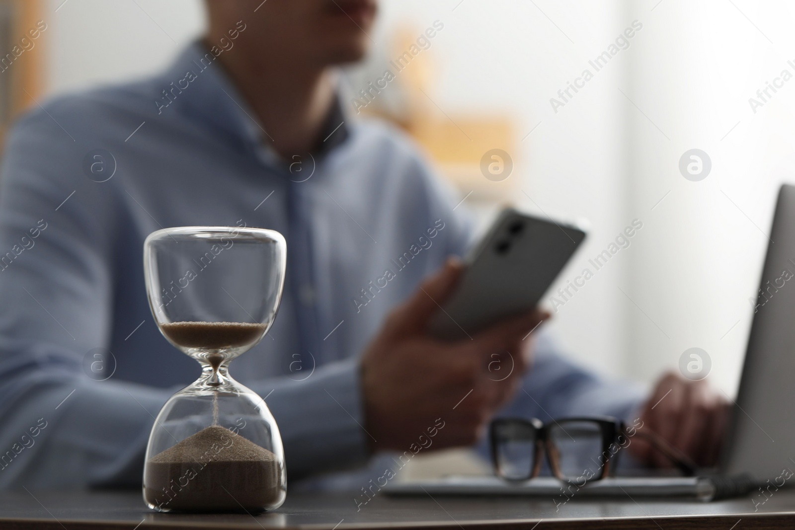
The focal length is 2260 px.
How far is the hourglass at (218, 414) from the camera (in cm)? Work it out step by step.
Opposite edges: (214, 226), (214, 511)
True size ~ 12.9 cm
Size in the image = 511 - 226 = 285 px
Distance from the camera = focal length * true size / size in the image = 2260 * 12.9 / 285 = 102.3 cm
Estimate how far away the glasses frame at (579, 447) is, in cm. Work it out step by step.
Opposite edges: (492, 466), (696, 466)
True size ~ 10.9 cm
Size in the image = 696 - 492 = 204 px
Distance from the camera = focal length * true size / size in the image = 2260 * 10.9 / 204 = 120.8 cm
